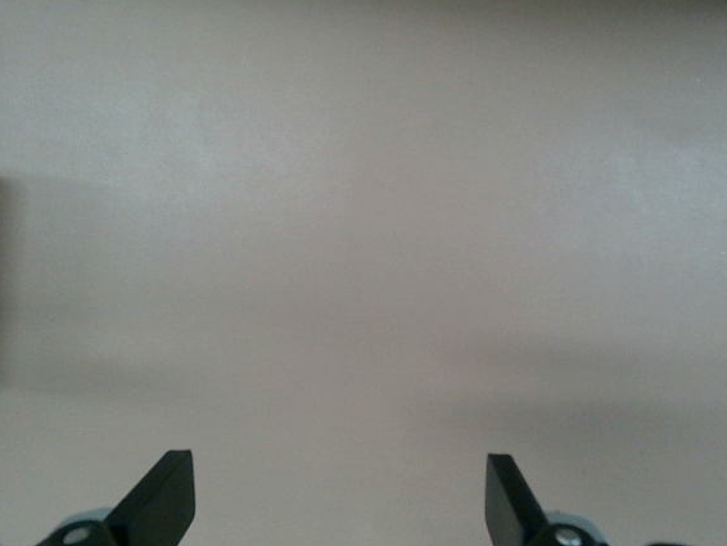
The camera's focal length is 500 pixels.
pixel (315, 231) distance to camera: 22 inches
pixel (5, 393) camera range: 23 inches
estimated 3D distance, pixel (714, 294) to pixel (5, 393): 33 inches
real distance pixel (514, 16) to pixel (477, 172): 7 inches
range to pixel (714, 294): 22 inches
